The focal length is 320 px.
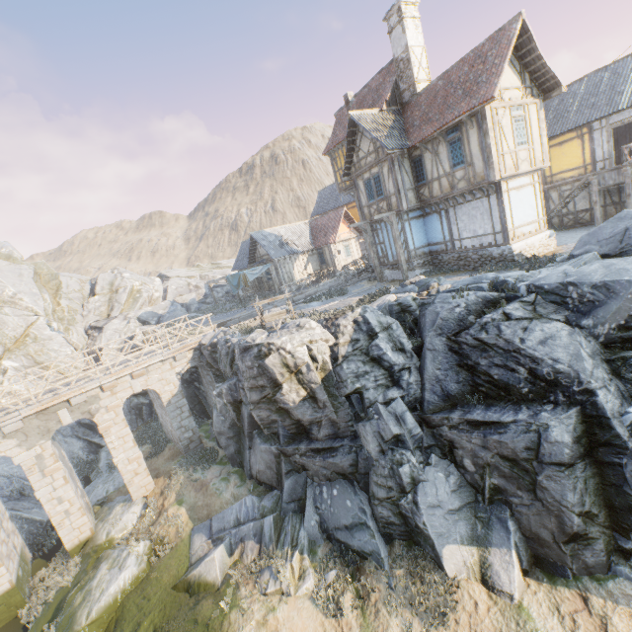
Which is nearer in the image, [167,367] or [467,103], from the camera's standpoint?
[467,103]

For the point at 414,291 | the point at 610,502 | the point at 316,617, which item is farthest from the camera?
the point at 414,291

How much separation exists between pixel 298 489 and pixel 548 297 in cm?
1184

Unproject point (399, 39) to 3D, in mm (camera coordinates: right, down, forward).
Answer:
(4724, -15626, 17891)

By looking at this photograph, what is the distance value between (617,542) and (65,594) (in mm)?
20169

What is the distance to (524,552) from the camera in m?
9.52

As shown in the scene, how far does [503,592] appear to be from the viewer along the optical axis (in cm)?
903

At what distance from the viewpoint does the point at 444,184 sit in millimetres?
16109

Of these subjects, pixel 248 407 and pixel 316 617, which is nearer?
pixel 316 617

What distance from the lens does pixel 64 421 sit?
14711 millimetres

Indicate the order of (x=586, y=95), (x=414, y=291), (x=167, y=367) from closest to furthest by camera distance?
(x=414, y=291), (x=167, y=367), (x=586, y=95)

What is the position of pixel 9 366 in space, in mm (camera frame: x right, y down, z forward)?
(-24318, 4033, 25062)

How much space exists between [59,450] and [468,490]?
750 inches

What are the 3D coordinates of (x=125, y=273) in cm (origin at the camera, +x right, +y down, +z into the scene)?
(-2222, -502, 3694)

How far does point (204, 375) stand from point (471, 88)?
68.3 feet

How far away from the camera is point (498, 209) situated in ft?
48.3

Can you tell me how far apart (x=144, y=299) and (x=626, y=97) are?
41249 mm

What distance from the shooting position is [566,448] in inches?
347

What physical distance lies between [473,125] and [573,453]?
13.2m

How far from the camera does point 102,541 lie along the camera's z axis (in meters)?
14.7

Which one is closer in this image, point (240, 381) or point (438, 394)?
point (438, 394)

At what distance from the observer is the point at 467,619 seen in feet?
28.8

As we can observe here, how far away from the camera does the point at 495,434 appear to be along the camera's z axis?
9.78 m
